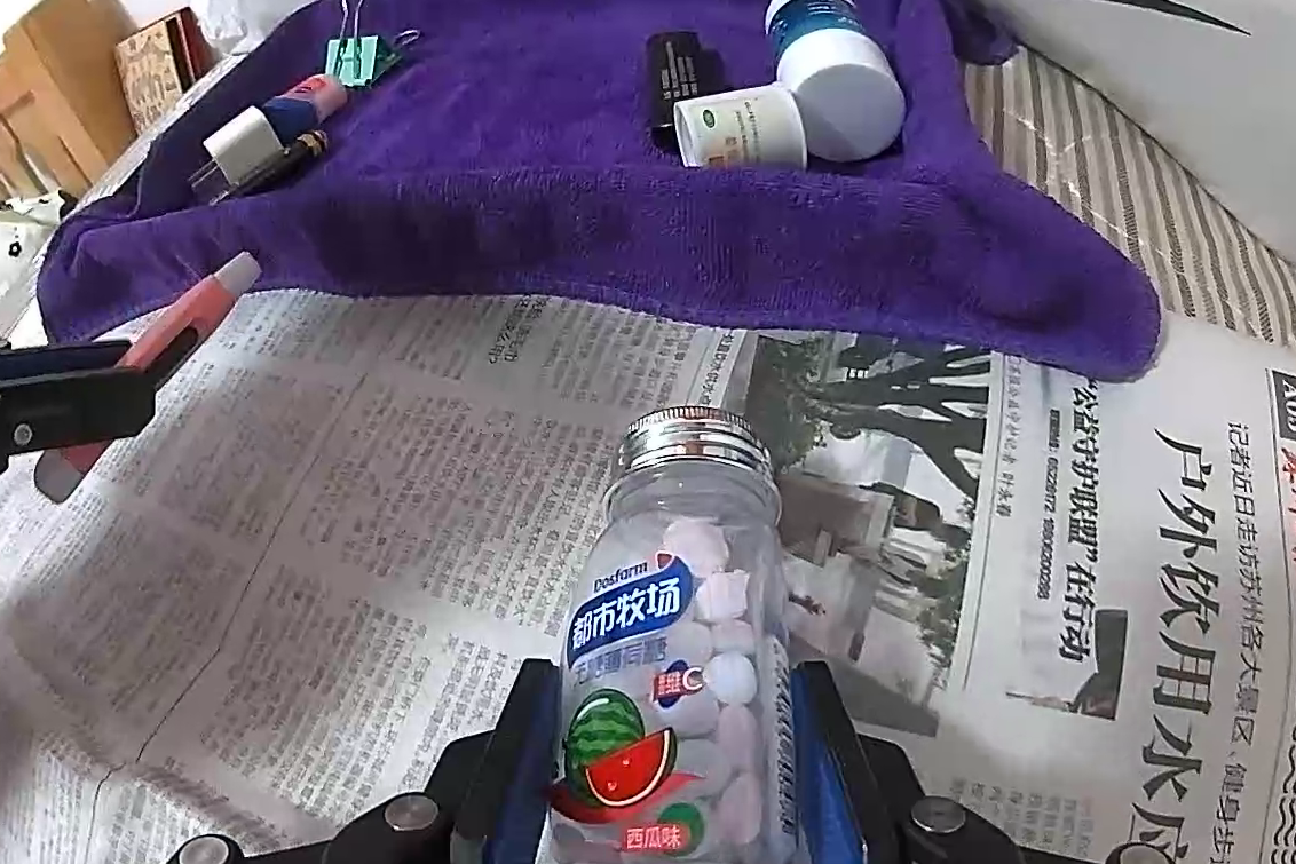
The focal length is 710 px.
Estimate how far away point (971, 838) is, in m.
0.068
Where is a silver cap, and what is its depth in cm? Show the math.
Location: (682, 433)
Edges: (621, 439), (764, 445)
Size in the image = √((764 − 621)² + (445 − 439)²) = 143 px
Actual size ≈ 2.6 cm
Distance = focal length × actual size ÷ size in the image = 710 × 2.6 ÷ 143 = 12.9 cm
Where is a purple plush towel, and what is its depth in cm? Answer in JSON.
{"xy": [486, 92], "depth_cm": 24.5}
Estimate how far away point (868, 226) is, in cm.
14.5
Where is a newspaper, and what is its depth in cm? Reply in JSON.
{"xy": [1103, 603], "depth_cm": 12.5}
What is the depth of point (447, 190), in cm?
16.2
